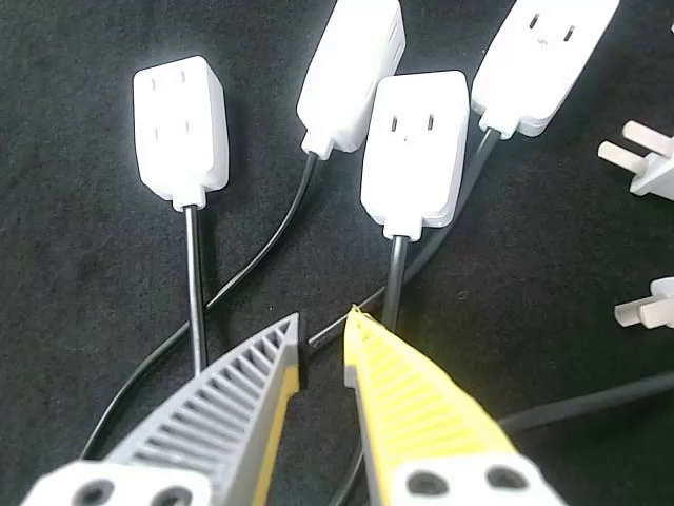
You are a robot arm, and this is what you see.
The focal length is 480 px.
Query: Work out how far the point at column 264, row 259 is from the camera's viewpoint.
Result: 172 mm.
Query: Work out how far the point at column 136, row 251 is from the camera's viewpoint.
Result: 182 mm.
Query: Work out how far the point at column 73, row 441 is from the camera's viewpoint.
Result: 164 mm.
Query: Work out how far the point at column 222, row 394 is from the camera's viewpoint.
Result: 96 mm.
Query: Work out how far the point at column 464, row 131 is from the camera's viewpoint.
Result: 159 mm.
Query: Work out how far the point at column 45, row 331 is from the camera's viewpoint.
Result: 179 mm.
Query: For this image, determine the depth of the point at column 649, row 338.
Result: 144 mm.
